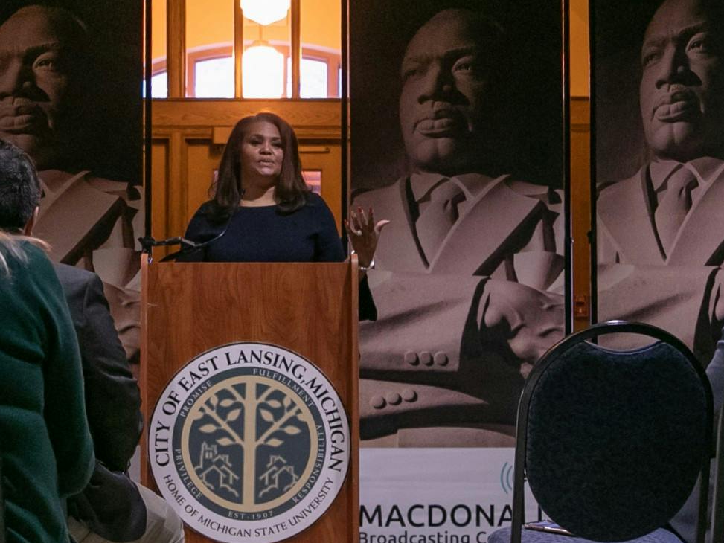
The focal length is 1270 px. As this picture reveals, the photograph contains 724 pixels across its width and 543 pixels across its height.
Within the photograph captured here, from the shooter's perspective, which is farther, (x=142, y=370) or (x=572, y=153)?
(x=572, y=153)

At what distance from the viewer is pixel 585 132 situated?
28.0 feet

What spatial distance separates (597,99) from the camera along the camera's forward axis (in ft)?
15.5

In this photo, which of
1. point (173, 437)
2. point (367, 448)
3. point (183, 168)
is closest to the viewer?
point (173, 437)

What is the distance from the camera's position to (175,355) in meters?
3.42

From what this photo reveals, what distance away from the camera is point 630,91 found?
4678 millimetres

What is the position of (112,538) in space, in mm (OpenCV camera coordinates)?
(-464, 498, 2351)

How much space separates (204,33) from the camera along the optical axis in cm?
893

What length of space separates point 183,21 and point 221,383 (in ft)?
19.4

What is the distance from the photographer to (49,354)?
1834 mm

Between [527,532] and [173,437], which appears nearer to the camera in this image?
[527,532]

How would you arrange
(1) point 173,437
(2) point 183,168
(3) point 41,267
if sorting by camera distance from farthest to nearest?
(2) point 183,168 > (1) point 173,437 > (3) point 41,267

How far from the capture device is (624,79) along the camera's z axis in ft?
15.4

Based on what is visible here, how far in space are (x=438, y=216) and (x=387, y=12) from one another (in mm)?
771

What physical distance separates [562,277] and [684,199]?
50 centimetres

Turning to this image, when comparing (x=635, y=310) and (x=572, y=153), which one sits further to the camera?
(x=572, y=153)

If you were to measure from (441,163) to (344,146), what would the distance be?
36cm

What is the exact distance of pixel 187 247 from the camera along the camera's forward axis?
12.5ft

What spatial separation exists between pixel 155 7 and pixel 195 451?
621 cm

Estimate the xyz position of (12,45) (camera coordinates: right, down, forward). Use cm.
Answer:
(-129, -84, 459)

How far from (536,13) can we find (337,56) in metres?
4.55

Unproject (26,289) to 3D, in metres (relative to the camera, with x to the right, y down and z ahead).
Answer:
(-0.48, 0.03, 1.79)

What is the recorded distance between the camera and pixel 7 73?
181 inches
